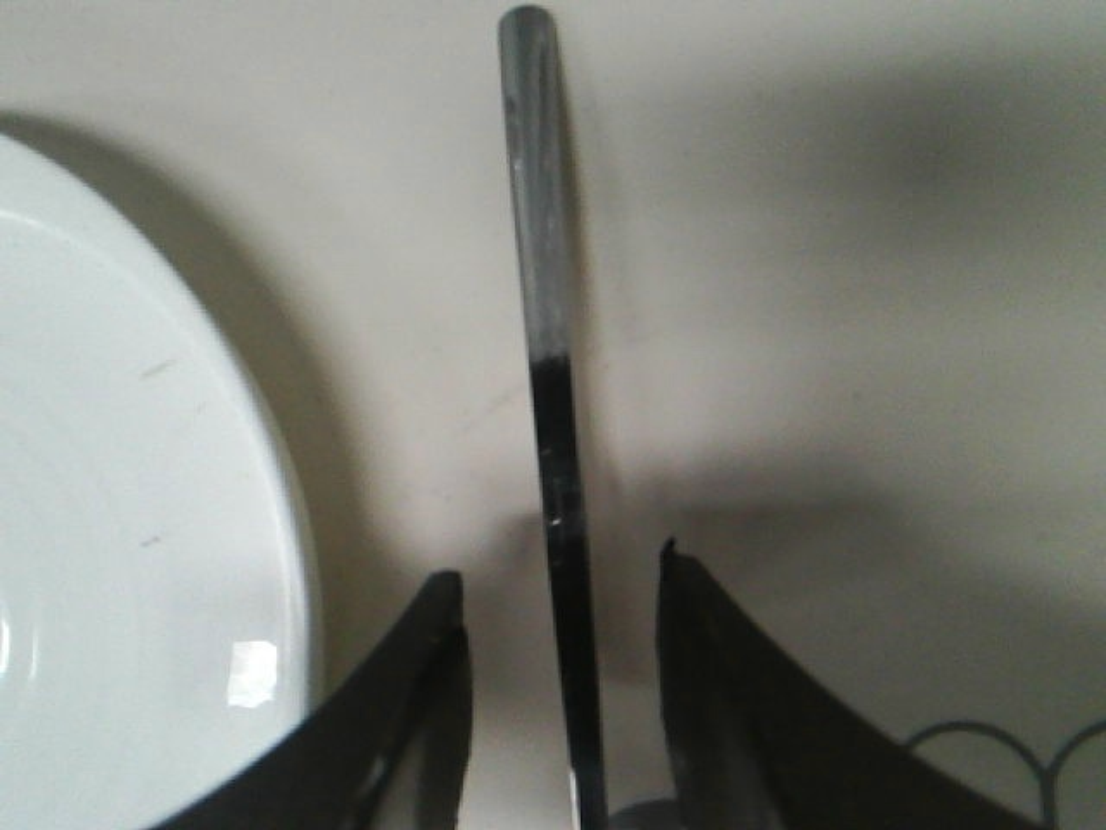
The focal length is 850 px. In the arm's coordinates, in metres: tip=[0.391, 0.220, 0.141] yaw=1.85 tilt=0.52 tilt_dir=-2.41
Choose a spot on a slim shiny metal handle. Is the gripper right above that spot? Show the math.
Slim shiny metal handle: pixel (527, 38)
Where the gripper would land: (596, 609)
Error right in the image ≈ -0.007 m
Error up in the image ≈ 0.091 m
Image right, in the arm's axes = (cos(yaw), sin(yaw)) = (cos(1.85), sin(1.85)) = (-0.276, 0.961)
Image up, in the arm's axes = (-sin(yaw), cos(yaw)) = (-0.961, -0.276)
Move = error right · image right + error up · image up = -0.007 · (-0.276, 0.961) + 0.091 · (-0.961, -0.276) = (-0.086, -0.032) m
New position = tip + move = (0.391, 0.220) + (-0.086, -0.032) = (0.305, 0.188) m
Distance to move = √((-0.086)² + (-0.032)²) = 0.092 m
Lined up (within 0.02 m)? 0.092 ≥ 0.02, so no
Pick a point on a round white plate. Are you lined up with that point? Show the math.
Round white plate: pixel (156, 587)
Where the gripper would land: (596, 609)
Error right in the image ≈ -0.076 m
Error up in the image ≈ 0.003 m
Image right, in the arm's axes = (cos(yaw), sin(yaw)) = (cos(1.85), sin(1.85)) = (-0.276, 0.961)
Image up, in the arm's axes = (-sin(yaw), cos(yaw)) = (-0.961, -0.276)
Move = error right · image right + error up · image up = -0.076 · (-0.276, 0.961) + 0.003 · (-0.961, -0.276) = (0.018, -0.074) m
New position = tip + move = (0.391, 0.220) + (0.018, -0.074) = (0.409, 0.146) m
Distance to move = √(0.018² + (-0.074)²) = 0.076 m
Lined up (within 0.02 m)? 0.076 ≥ 0.02, so no
